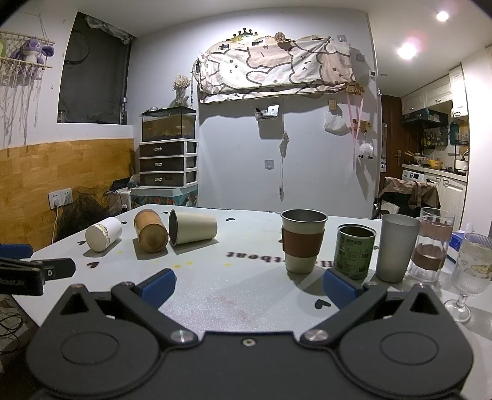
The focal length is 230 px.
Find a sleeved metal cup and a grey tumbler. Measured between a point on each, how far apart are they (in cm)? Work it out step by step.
Sleeved metal cup: pixel (303, 245), depth ≈ 37.2 cm
Grey tumbler: pixel (397, 248), depth ≈ 32.2 cm
Offset across the image ≈ 15.5 cm
Depth offset = 37.2 − 32.2 = 5.0 cm
Straight-line distance = √(offset across the image² + depth offset²) = √(15.5² + 5.0²) = 16.3 cm
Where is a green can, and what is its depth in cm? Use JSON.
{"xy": [355, 251], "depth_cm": 35.2}
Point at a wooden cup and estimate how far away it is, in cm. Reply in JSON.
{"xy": [151, 231], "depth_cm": 45.0}
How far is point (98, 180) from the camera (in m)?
1.203
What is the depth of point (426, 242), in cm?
31.6
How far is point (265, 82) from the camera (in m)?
1.173
